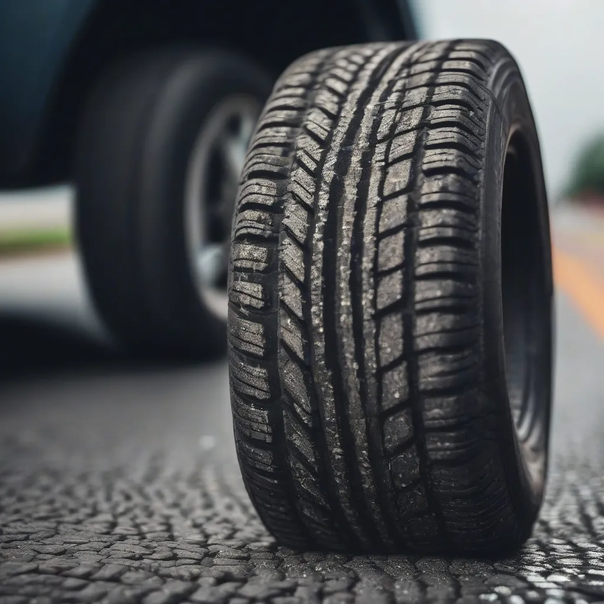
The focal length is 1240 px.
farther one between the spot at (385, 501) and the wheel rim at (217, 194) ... the wheel rim at (217, 194)
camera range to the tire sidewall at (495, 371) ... 127 cm
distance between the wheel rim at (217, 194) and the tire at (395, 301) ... 169 cm
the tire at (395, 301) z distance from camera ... 128 cm
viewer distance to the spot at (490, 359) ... 127 cm
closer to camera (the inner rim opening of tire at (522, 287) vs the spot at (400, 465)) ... the spot at (400, 465)
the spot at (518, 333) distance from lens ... 181 cm
